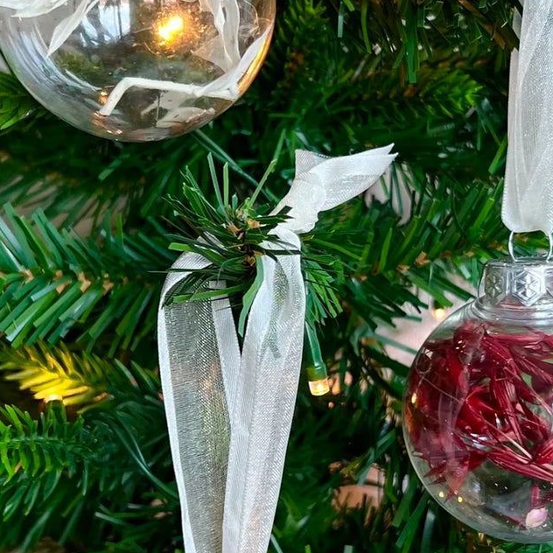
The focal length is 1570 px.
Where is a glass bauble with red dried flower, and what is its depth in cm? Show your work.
Location: (531, 409)
Edges: (511, 261), (551, 537)
Size in the image = √((551 - 511)² + (537 - 261)²) = 279 px
Real size ≈ 6.6 cm
Distance from the camera = focal length · real size / size in the image = 1570 · 6.6 / 279 = 37.1 cm
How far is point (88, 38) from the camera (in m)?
0.34
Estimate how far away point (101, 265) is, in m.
0.42
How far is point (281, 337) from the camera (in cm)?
34.8
